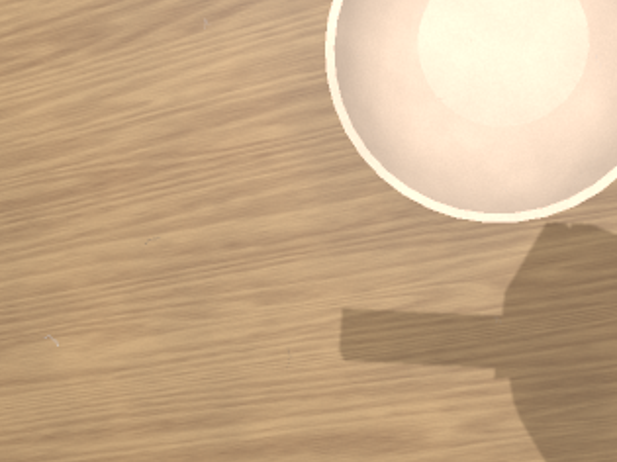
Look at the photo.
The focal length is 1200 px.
In this picture, how far from the camera is the bowl at (502, 47)?
Answer: 39.8 centimetres.
Q: distance between point (63, 376) and the bowl at (502, 47)?
Answer: 21.4 centimetres.
Quick one: point (63, 376) nearer the lens than point (486, 192)?
Answer: No.
